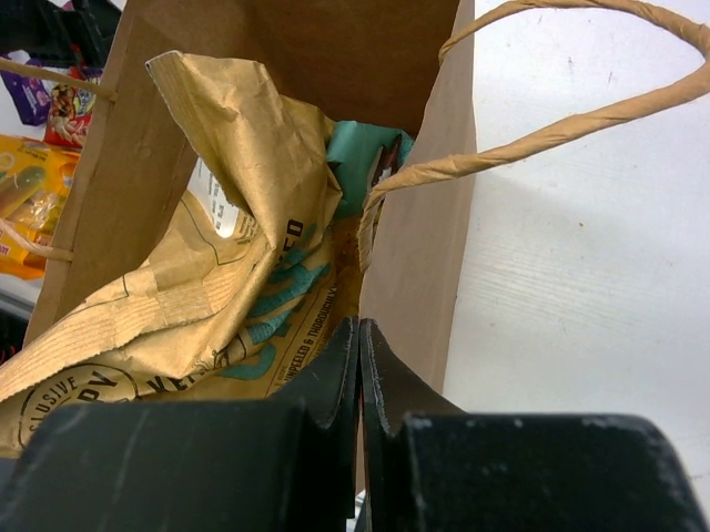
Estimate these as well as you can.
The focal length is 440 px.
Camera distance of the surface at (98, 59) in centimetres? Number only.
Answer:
42.7
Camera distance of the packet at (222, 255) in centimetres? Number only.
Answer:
18.2
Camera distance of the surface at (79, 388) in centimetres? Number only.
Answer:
15.3
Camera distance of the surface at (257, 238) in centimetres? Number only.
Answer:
16.5
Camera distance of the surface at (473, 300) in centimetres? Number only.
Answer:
42.9
